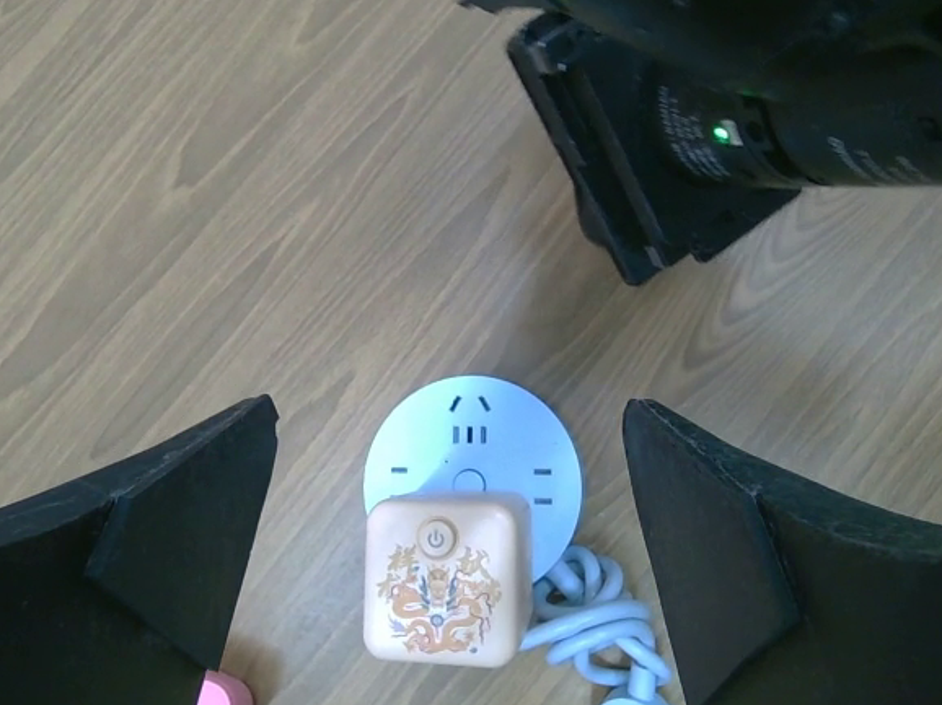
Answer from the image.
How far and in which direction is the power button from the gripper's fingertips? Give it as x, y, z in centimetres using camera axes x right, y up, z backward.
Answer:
(-0.6, -5.2, -7.5)
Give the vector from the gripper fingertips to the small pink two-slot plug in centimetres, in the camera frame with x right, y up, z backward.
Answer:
(-10.7, -14.6, -13.7)
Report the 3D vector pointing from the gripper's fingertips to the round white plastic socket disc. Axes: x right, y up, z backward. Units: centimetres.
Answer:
(0.5, -2.6, -14.1)
